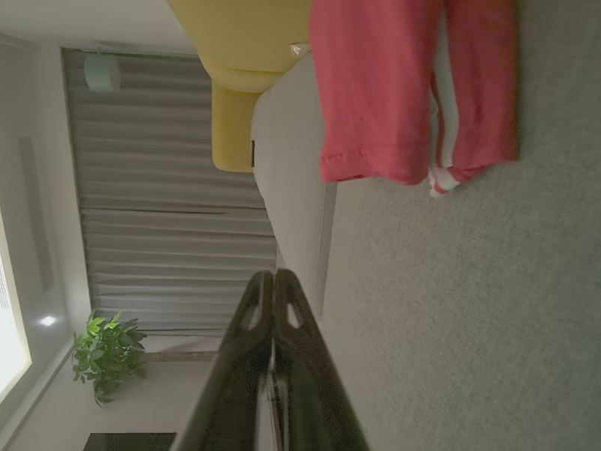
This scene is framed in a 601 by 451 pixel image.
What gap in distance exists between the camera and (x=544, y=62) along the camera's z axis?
150 millimetres

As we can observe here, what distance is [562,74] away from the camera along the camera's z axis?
14.2 centimetres

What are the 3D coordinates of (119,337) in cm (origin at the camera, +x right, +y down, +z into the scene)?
(-174.9, 107.4, 336.3)

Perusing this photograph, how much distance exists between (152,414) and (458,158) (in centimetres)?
366.2

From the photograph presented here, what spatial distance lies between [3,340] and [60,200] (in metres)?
1.465

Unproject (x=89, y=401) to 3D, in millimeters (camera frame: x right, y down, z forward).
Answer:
(-1952, 1626, 3153)

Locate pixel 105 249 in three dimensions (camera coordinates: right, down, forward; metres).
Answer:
(-2.161, 0.258, 3.923)

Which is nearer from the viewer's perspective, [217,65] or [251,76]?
[217,65]

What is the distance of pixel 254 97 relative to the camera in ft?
9.170

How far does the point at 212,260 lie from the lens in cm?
411.7

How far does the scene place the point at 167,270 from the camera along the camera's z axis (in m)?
4.077

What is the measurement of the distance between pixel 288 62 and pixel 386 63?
45.24 inches

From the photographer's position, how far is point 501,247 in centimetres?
16.4

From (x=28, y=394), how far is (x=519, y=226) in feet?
14.061

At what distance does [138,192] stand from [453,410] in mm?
4050

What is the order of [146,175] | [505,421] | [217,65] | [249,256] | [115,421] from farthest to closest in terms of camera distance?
[249,256], [146,175], [115,421], [217,65], [505,421]

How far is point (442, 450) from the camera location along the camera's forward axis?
0.628ft

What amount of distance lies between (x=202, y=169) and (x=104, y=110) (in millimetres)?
1095

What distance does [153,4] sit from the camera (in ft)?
5.879

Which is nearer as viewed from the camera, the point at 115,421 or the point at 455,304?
the point at 455,304

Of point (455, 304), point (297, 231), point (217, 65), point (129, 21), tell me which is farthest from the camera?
point (129, 21)

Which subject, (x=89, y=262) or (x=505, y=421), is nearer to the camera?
(x=505, y=421)

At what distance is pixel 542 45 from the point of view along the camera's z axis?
0.151 m
